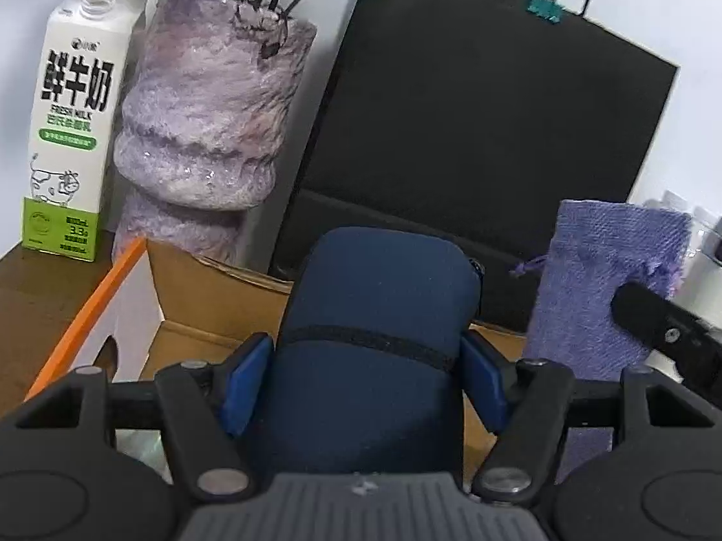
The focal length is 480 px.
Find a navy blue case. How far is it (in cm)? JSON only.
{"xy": [371, 357], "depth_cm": 13.1}
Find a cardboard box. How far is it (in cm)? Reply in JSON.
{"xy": [201, 305], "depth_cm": 33.7}
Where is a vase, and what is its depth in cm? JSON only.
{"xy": [208, 125], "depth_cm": 30.8}
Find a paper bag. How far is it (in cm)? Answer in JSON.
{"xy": [475, 150], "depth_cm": 35.5}
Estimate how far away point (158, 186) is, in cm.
31.6
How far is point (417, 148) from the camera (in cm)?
34.9
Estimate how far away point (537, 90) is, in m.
0.344
